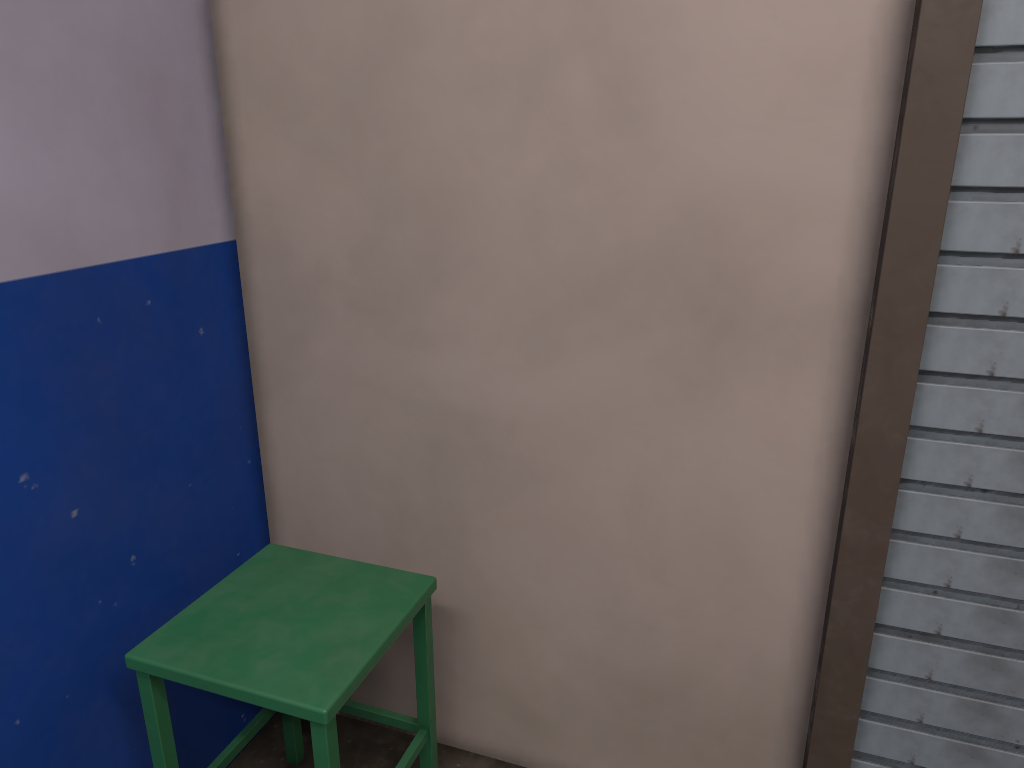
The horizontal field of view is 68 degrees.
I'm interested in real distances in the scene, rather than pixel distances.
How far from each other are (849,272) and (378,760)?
1184mm

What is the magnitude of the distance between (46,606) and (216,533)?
0.325m

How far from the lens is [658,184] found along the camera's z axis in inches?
40.29

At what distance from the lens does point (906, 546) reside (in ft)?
3.362

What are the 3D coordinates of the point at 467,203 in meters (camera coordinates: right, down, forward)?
(-0.066, -0.268, 1.124)

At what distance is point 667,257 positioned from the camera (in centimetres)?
104.8

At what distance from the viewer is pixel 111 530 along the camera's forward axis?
1.099m

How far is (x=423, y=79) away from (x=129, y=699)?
103.6 centimetres

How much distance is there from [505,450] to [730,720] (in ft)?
1.877

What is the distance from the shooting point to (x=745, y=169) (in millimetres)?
981

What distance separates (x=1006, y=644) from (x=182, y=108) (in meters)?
1.398

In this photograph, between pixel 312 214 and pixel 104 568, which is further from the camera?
pixel 312 214

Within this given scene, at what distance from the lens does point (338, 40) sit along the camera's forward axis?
3.668 feet

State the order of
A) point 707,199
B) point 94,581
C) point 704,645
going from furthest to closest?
point 704,645
point 94,581
point 707,199

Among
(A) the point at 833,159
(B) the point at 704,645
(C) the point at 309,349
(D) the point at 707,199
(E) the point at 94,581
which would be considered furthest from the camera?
(C) the point at 309,349

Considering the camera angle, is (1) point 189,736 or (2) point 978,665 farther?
(1) point 189,736

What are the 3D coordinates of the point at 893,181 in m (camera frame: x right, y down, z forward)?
(0.448, -0.238, 0.889)

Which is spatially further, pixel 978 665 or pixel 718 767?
pixel 718 767

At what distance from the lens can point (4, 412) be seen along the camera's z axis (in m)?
0.926

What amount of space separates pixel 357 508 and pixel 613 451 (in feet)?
1.624

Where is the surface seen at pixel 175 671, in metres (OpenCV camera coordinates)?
(-0.444, 0.379, 0.998)

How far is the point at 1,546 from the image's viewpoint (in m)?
0.941

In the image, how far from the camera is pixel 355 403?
1.299 meters
